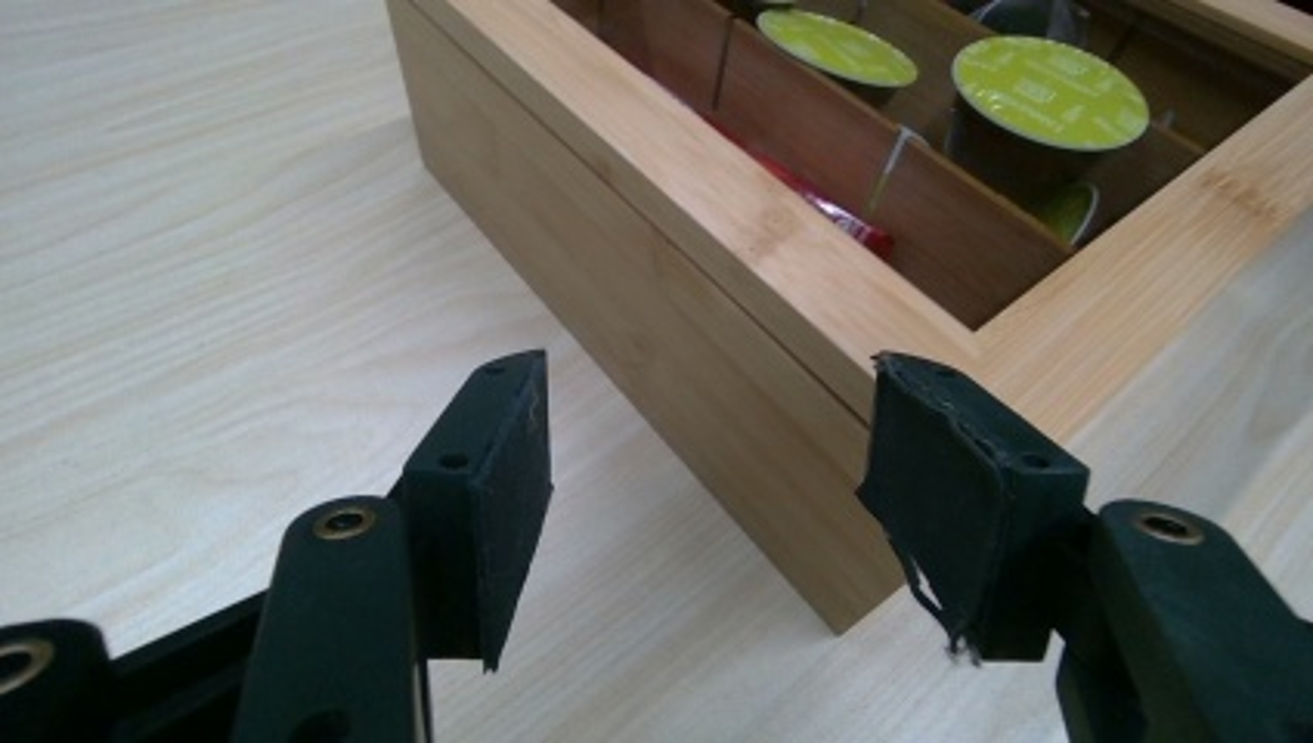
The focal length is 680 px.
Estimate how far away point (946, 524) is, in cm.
8.0
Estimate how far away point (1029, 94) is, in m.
0.18
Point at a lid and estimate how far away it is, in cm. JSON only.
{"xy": [1035, 85], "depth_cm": 18.7}
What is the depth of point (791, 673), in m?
0.17
